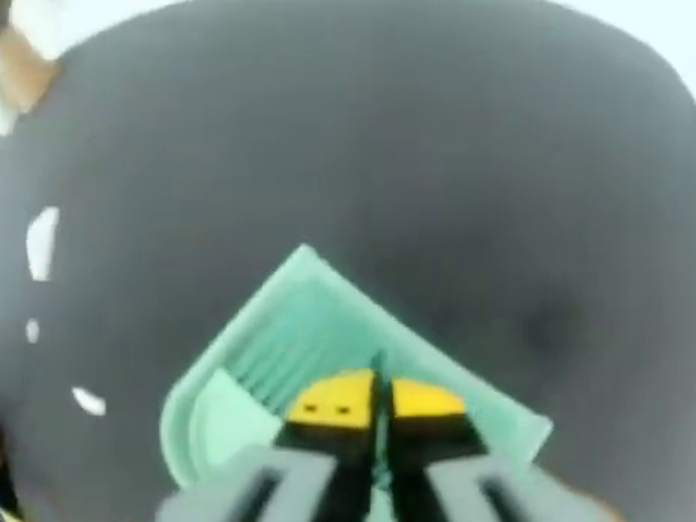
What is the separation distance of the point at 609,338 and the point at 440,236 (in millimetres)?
98

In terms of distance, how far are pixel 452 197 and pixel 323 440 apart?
0.359ft

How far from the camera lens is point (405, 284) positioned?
4.87 inches

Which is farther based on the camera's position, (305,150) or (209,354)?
(305,150)

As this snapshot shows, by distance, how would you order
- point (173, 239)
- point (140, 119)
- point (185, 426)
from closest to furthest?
point (185, 426) < point (173, 239) < point (140, 119)

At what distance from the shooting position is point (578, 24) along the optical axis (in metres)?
0.172

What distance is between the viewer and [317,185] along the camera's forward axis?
0.139m

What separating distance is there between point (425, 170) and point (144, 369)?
0.164 metres

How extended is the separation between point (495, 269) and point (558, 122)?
104mm

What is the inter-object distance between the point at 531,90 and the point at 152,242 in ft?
0.761

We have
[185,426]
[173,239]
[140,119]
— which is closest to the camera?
[185,426]

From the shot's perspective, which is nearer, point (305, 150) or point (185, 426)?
point (185, 426)

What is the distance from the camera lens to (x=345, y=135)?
0.145m

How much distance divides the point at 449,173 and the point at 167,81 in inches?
8.02

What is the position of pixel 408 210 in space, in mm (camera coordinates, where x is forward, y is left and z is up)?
(132, -26, 21)

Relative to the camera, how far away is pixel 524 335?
113mm

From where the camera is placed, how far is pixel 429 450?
67 mm

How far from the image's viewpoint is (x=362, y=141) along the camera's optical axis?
14.4cm

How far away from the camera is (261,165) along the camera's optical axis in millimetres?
144

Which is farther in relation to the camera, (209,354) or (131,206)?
(131,206)

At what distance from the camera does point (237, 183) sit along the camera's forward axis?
0.468 ft

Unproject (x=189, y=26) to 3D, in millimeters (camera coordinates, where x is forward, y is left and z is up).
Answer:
(196, 150, 200)

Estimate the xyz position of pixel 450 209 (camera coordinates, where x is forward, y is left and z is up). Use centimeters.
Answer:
(13.1, -4.5, 2.2)
